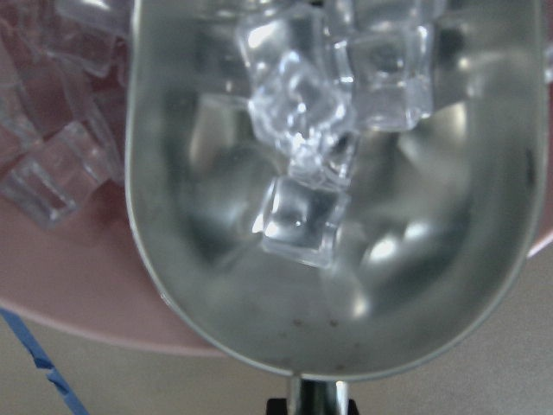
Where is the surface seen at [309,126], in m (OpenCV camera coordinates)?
(0.008, -0.021, 0.105)

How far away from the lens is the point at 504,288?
0.106m

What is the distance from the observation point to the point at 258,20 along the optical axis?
0.104m

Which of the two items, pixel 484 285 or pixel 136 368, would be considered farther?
pixel 136 368

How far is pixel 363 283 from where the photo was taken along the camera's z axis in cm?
10.8

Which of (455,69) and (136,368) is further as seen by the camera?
(136,368)

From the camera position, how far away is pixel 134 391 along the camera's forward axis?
242mm

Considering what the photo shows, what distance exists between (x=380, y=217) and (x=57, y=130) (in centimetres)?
10.7

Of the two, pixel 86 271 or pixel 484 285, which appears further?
pixel 86 271

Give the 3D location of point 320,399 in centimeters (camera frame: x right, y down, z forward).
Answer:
(1.1, 5.0, 10.4)

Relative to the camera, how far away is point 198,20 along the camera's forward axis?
0.102m

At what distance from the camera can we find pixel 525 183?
3.99 inches

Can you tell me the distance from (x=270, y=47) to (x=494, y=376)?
0.209m

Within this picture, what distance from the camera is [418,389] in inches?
8.71

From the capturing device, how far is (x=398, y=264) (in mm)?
106

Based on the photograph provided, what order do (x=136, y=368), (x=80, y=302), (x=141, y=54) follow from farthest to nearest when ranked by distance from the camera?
(x=136, y=368), (x=80, y=302), (x=141, y=54)

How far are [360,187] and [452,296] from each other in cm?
3.8

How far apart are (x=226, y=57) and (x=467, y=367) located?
20.2cm

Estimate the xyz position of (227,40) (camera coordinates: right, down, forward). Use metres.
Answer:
(-0.013, -0.043, 0.105)

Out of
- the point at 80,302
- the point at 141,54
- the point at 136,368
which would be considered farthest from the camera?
the point at 136,368

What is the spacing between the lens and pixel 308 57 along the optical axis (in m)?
0.103

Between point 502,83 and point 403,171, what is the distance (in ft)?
0.104

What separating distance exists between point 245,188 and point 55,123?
0.237 ft
